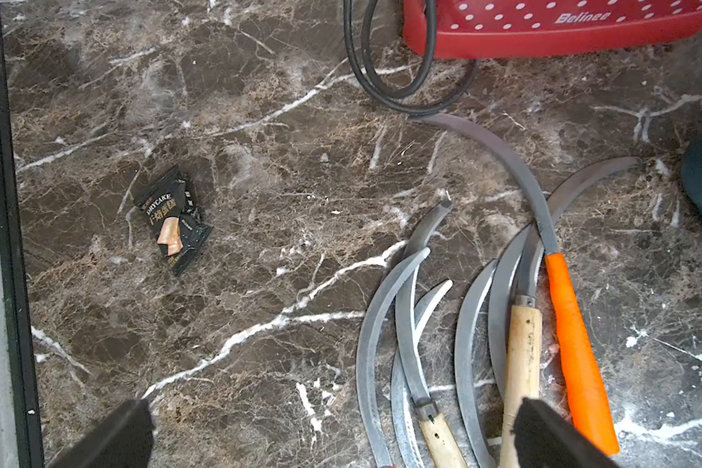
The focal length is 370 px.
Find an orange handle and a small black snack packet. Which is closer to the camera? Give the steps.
Orange handle: at (586, 392), depth ≈ 28.9 cm
Small black snack packet: at (168, 204), depth ≈ 32.3 cm
Compare the depths: 28.9 < 32.3
Closer to the camera: orange handle
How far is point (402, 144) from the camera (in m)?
0.348
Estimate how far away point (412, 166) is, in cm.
34.4
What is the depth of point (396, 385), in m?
0.307
